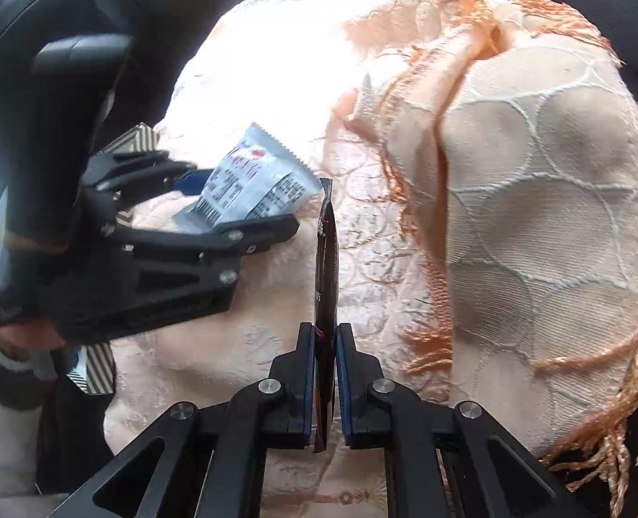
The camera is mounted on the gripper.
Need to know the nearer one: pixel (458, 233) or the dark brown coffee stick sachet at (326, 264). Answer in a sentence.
Pixel (458, 233) is nearer.

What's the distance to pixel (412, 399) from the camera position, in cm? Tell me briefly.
Roughly 7.0 cm.

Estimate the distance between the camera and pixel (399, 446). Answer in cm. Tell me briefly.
5.3 cm or so.

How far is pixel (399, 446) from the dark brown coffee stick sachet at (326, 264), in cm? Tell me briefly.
Close to 7.2 cm.

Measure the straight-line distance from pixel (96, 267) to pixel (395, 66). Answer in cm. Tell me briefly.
Somewhere around 17.0 cm.

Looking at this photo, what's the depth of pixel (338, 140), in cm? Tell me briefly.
Looks like 20.0 cm.

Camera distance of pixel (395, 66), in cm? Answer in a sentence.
It's 12.2 cm away.

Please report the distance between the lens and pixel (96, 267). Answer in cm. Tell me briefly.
Roughly 8.6 cm.

